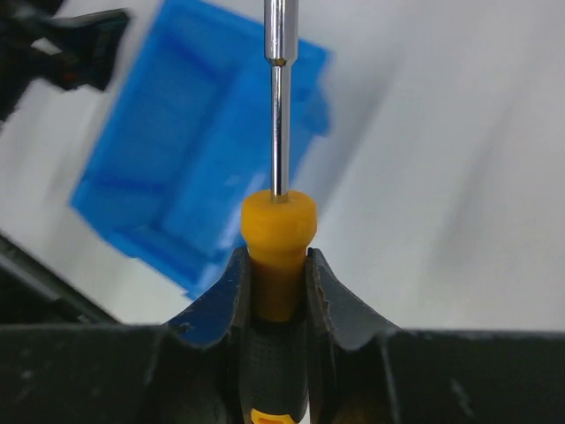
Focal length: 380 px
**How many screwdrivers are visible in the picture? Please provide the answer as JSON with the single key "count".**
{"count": 1}

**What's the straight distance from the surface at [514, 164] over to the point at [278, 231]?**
31.0 centimetres

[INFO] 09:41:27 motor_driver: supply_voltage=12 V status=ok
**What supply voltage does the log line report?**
The log line reports a supply voltage of 12 V.

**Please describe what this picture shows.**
A black gripper holds a screwdriver with a yellow and black handle and a metal shaft above a pale surface, with a blue plastic container out of focus in the background.

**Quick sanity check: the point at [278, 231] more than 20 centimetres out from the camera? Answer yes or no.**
no

